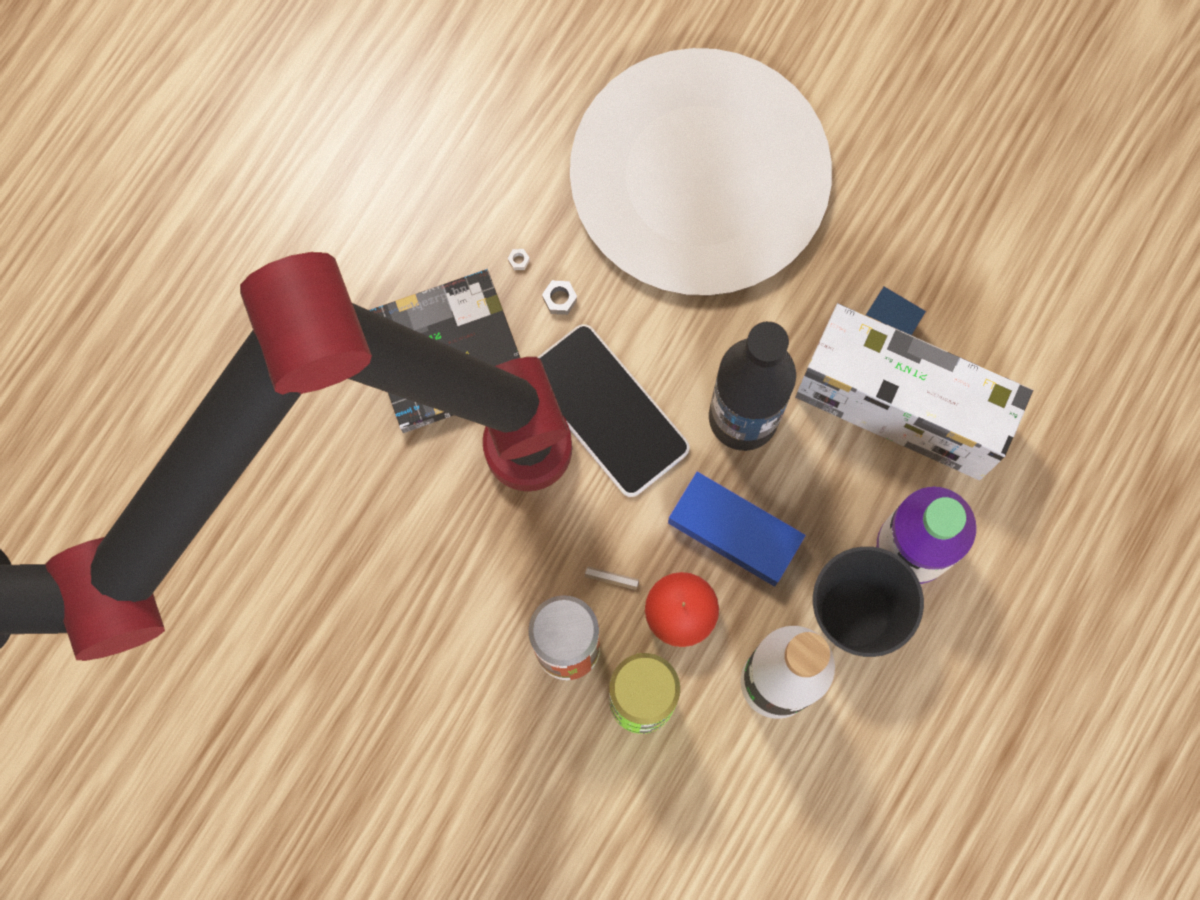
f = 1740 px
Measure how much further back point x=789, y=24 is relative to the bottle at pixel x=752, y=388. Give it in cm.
24 centimeters more distance.
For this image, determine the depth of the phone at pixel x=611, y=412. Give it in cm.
Its depth is about 147 centimeters.
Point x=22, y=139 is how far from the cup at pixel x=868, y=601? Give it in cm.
Approximately 84 centimeters.
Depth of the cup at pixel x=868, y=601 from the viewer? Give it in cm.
Maybe 143 centimeters.
